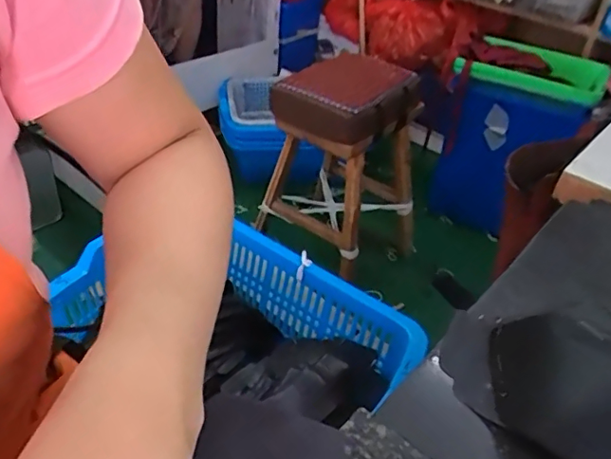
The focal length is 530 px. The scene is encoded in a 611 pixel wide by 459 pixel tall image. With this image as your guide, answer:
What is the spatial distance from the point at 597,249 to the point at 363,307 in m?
0.392

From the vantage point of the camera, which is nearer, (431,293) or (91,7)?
(91,7)

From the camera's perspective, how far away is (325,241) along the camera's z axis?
139.6 cm

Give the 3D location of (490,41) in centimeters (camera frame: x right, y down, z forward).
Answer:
(53.4, -54.5, 154.4)

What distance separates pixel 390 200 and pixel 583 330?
1280 mm

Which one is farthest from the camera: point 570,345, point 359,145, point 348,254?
point 348,254

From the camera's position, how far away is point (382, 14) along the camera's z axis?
1.994 meters

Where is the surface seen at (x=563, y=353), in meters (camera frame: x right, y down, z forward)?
(0.142, 0.068, 0.294)

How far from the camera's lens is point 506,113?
1.500 metres

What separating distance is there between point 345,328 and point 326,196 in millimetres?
646

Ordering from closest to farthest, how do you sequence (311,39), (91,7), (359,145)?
1. (91,7)
2. (359,145)
3. (311,39)

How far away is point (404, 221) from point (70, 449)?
4.783 feet

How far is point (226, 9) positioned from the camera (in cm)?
202.0

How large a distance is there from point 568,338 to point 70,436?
250mm

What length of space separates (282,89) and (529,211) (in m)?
0.679

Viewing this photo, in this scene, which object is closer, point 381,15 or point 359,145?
point 359,145

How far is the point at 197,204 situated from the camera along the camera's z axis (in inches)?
11.03

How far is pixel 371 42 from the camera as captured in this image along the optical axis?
2.042 m

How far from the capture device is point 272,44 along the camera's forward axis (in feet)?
6.644

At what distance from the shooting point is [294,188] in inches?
70.56

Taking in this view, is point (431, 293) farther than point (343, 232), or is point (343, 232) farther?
point (431, 293)

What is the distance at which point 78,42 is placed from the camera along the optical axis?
0.241 metres

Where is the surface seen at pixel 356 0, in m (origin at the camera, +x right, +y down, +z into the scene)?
(0.189, -0.855, 1.993)
